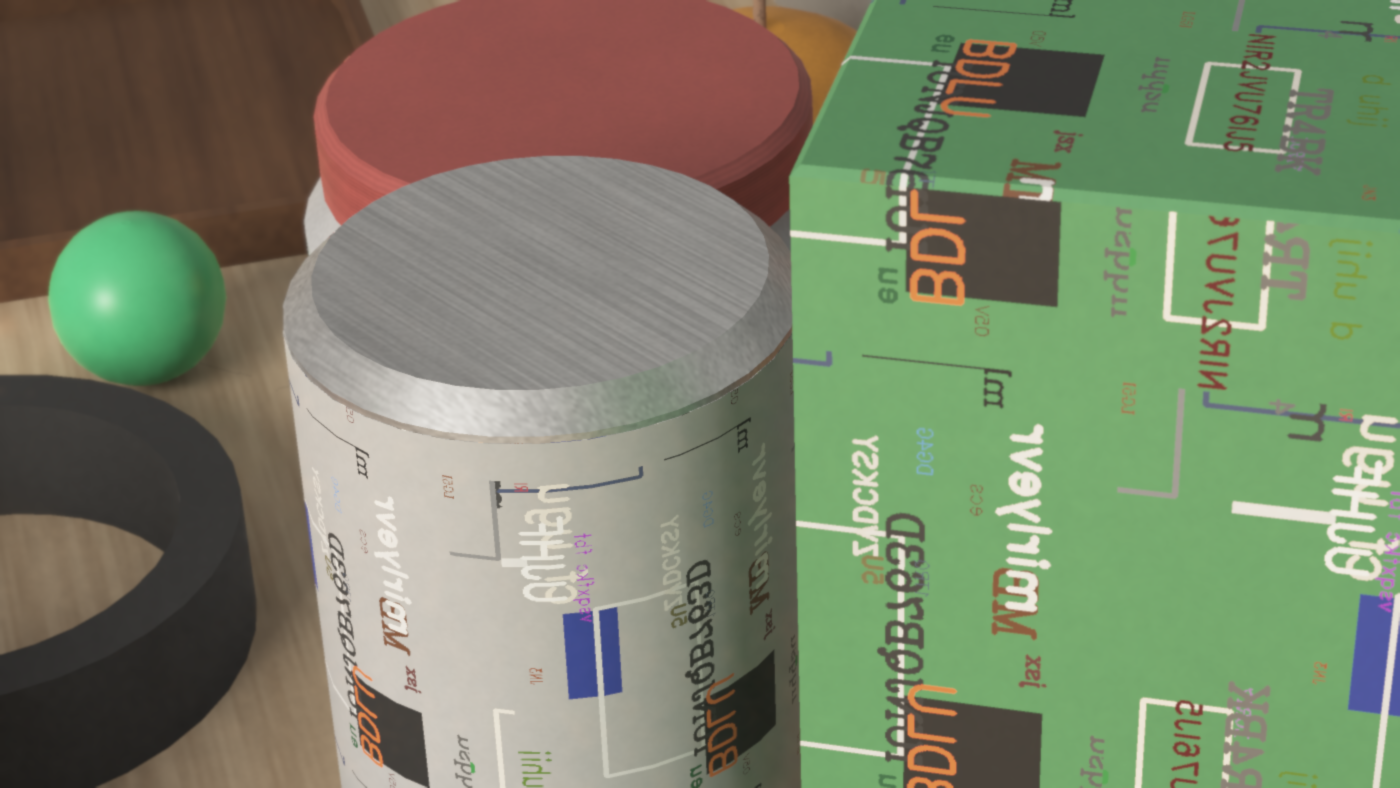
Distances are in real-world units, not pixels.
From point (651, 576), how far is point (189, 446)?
0.581ft

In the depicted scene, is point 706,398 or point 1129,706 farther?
point 706,398

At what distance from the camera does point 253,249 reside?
0.623 m

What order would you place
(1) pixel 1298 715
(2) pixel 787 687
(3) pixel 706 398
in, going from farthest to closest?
(2) pixel 787 687 > (3) pixel 706 398 > (1) pixel 1298 715

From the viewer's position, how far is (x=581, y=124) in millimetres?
446

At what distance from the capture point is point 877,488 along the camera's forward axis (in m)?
0.272

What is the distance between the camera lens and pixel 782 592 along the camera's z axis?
38.9 centimetres

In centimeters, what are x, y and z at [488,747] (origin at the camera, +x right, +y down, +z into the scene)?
(-2.7, 4.5, 38.1)

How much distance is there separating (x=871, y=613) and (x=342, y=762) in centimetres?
14.8

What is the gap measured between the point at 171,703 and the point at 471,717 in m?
0.125

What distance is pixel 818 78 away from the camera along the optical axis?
1.852 ft

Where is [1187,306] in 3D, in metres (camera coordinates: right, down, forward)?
(0.041, -0.007, 0.254)

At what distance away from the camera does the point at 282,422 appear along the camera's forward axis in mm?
574

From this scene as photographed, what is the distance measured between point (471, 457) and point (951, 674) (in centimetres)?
9.3

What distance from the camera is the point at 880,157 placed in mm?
257

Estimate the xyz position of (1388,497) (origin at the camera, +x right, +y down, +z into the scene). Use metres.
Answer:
(0.060, 0.009, 0.259)

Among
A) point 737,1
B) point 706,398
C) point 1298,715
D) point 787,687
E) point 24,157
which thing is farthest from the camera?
point 737,1

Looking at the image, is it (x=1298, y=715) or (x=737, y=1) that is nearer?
(x=1298, y=715)

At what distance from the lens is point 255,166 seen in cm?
65.4

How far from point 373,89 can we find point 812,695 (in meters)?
0.197

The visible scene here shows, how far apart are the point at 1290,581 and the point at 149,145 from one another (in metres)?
0.440

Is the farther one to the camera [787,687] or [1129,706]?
[787,687]

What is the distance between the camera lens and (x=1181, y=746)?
0.279 metres
